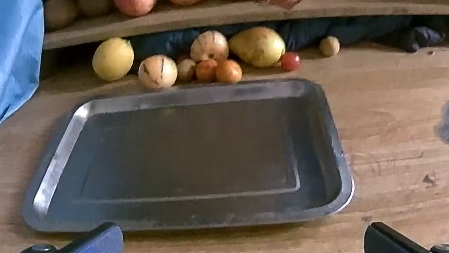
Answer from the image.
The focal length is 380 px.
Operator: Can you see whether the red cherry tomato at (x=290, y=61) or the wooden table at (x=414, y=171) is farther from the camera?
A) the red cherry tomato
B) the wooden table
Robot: A) the red cherry tomato
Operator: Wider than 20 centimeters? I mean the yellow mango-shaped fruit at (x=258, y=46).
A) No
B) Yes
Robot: A) No
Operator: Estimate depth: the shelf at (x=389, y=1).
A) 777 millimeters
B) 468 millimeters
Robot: B) 468 millimeters
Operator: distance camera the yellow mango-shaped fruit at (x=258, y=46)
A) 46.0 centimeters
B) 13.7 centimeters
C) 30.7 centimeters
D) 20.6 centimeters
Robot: A) 46.0 centimeters
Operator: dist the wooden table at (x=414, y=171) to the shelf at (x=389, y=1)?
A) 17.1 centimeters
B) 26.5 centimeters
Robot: B) 26.5 centimeters
